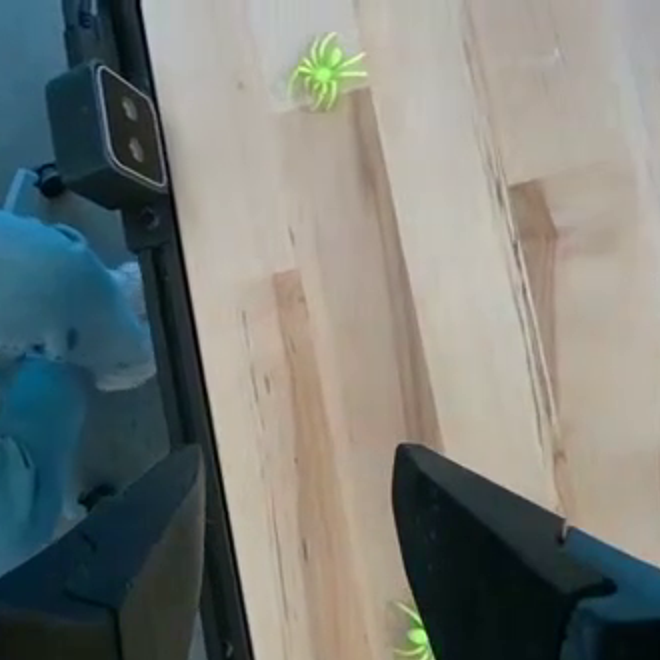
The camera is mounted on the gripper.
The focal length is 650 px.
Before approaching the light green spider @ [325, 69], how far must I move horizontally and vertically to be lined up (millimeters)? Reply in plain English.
23 mm to the right and 74 mm up, roughly.
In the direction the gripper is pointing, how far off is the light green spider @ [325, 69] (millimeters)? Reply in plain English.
Approx. 209 mm.
